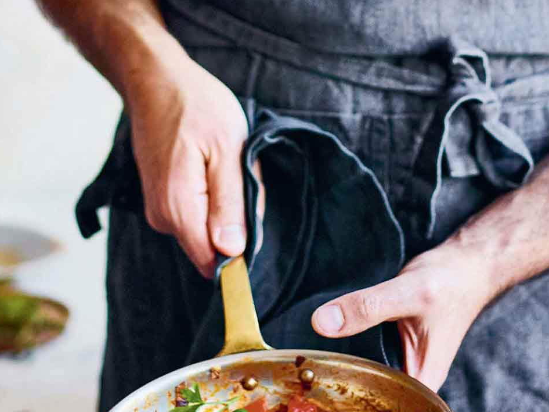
Question: i need the depth for the apron waist tie
1) 1.50m
2) 0.86m
3) 0.49m
Answer: 2)

